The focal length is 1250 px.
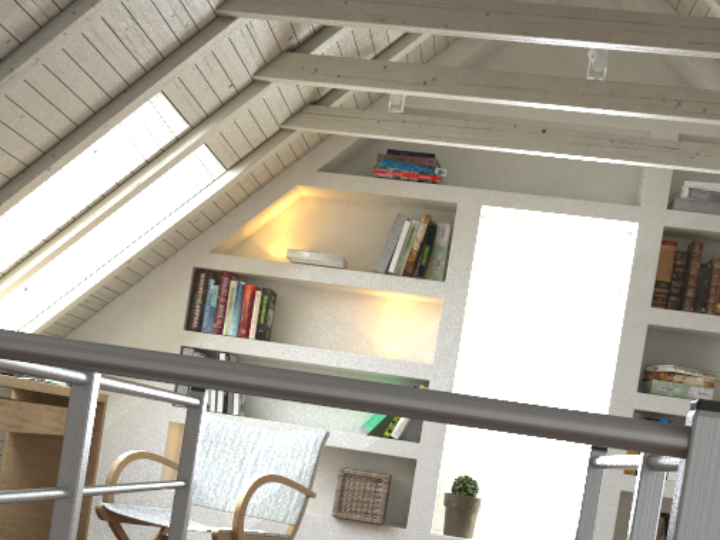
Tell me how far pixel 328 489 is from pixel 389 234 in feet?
3.57

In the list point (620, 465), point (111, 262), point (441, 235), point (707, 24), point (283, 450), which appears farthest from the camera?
point (441, 235)

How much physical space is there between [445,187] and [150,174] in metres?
1.44

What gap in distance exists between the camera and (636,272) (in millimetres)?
5078

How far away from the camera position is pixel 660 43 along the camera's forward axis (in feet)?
11.3

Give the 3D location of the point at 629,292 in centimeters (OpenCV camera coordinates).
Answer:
(104, 10, 507)

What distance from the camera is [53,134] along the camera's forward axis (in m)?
3.53

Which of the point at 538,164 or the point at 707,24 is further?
the point at 538,164

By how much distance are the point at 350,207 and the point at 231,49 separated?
1.65 m

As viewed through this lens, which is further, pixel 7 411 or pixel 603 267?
pixel 603 267

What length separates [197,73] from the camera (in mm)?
3838

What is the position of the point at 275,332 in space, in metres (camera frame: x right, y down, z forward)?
(-0.36, 0.27, 5.37)

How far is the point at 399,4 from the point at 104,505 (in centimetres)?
174

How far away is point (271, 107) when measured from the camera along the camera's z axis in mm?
4516

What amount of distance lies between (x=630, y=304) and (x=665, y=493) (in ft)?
2.45

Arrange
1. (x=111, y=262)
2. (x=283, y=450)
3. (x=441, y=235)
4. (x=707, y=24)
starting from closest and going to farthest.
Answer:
(x=707, y=24), (x=283, y=450), (x=111, y=262), (x=441, y=235)

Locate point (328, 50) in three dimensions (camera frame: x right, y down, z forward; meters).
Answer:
(-0.11, -0.73, 4.41)

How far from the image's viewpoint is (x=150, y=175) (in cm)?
418

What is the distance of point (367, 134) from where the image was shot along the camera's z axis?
15.4 ft

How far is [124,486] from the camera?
205 cm

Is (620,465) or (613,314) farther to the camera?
(613,314)

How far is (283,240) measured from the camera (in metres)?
5.43

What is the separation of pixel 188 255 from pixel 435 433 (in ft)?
4.13
